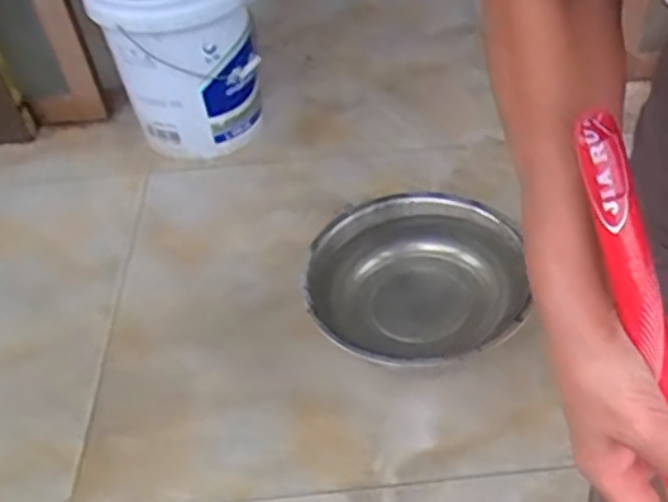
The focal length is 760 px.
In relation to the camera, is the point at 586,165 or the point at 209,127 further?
the point at 209,127

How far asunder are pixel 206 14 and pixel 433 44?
2.142 ft

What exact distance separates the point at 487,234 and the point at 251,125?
0.563m

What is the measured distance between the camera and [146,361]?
120.9cm

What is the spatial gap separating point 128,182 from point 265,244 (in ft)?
0.998

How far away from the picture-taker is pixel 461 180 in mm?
1433

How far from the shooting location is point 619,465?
0.360 metres

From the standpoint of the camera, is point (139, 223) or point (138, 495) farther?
point (139, 223)

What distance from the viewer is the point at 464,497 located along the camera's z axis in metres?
1.013

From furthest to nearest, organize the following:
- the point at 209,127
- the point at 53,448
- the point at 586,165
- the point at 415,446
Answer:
the point at 209,127, the point at 53,448, the point at 415,446, the point at 586,165

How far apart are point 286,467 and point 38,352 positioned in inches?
17.24

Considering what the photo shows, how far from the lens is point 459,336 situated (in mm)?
1133

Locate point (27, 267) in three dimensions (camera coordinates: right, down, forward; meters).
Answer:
(-0.490, 0.028, 1.285)

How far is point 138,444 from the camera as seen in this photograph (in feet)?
3.656

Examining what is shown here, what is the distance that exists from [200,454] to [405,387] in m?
0.308

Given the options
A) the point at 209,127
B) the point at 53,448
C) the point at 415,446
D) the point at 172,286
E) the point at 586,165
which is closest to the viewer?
the point at 586,165

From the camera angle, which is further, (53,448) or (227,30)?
(227,30)

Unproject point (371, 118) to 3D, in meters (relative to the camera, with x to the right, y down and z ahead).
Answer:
(0.080, -0.275, 1.592)

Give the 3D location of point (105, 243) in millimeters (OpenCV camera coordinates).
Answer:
(-398, -12, 1390)

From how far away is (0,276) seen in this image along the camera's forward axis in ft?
4.105

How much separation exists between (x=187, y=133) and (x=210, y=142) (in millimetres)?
46

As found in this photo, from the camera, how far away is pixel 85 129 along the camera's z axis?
162.2 centimetres

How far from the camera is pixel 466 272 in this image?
3.980 ft
